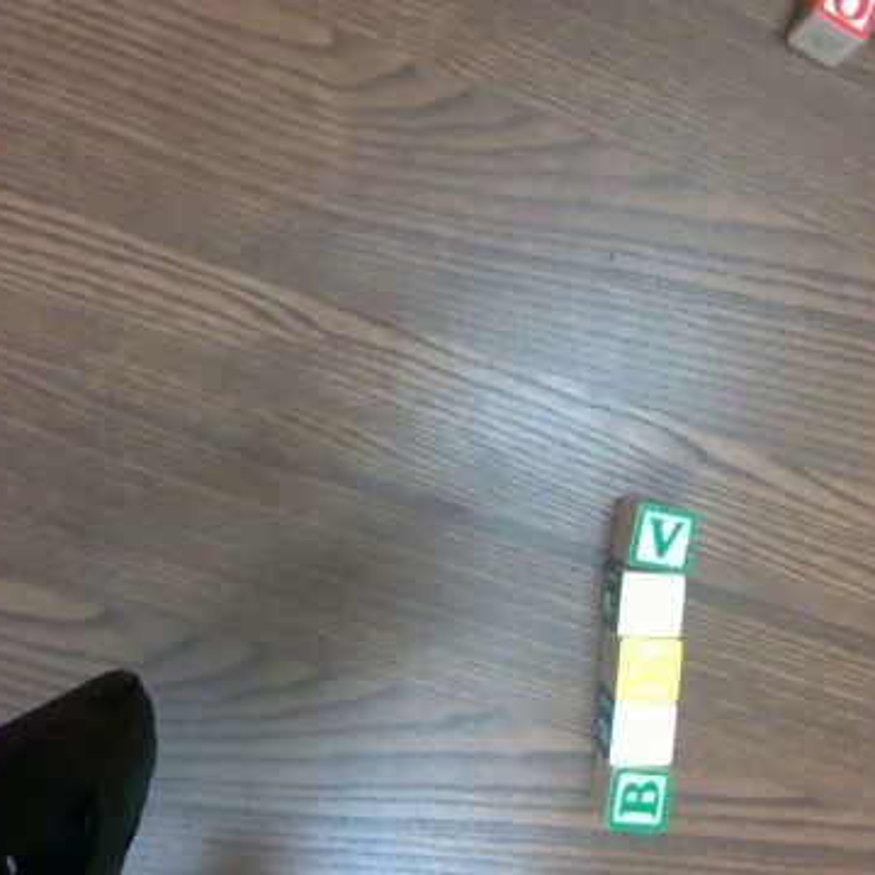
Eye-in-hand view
With respect to the gripper, is the small wooden block at pixel (645,594) located on the left or on the right? right
